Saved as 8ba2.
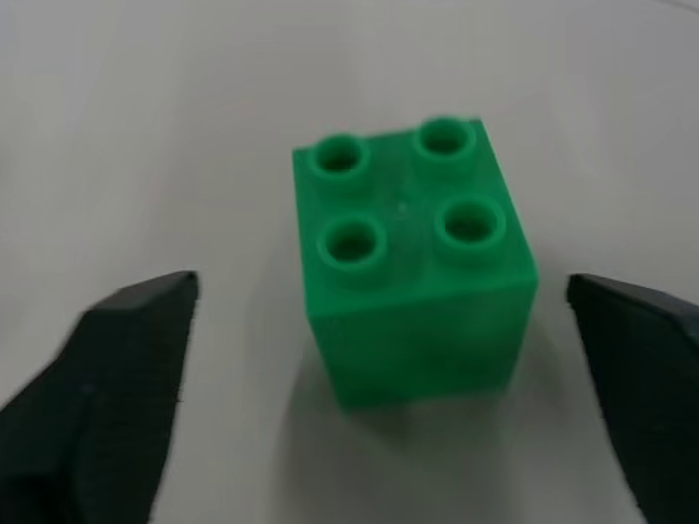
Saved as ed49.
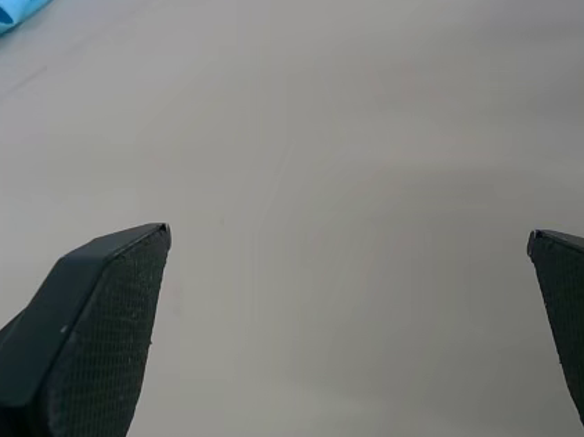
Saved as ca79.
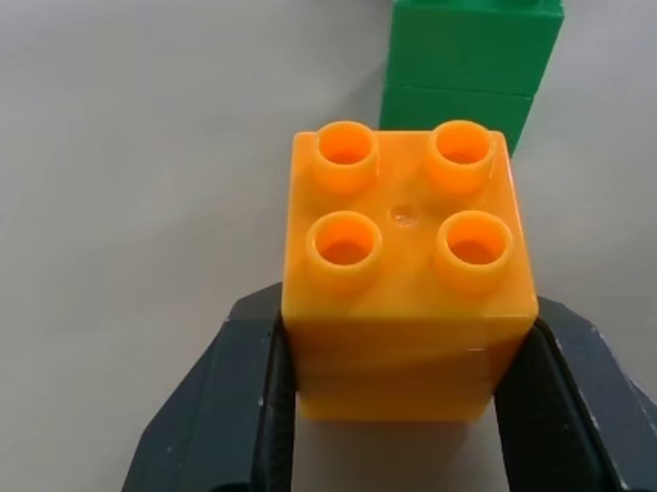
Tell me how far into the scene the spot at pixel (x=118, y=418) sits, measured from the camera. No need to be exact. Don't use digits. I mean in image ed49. eight centimetres
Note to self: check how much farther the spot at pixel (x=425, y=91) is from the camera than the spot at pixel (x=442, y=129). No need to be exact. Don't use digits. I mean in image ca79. four centimetres
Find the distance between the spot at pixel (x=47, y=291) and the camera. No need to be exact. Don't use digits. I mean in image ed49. seven centimetres
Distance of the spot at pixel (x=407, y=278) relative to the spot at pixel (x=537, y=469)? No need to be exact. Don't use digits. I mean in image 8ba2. four centimetres
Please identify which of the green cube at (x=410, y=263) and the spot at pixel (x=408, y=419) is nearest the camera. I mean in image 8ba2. the green cube at (x=410, y=263)
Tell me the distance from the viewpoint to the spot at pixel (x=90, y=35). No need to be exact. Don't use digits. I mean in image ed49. forty-one centimetres
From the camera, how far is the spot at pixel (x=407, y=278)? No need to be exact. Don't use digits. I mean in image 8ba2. eight centimetres
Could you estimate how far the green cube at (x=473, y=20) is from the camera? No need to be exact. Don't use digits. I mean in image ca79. eleven centimetres
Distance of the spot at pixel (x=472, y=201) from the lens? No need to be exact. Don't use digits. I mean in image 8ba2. eight centimetres
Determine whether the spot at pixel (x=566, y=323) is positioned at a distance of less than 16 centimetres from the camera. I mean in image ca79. yes
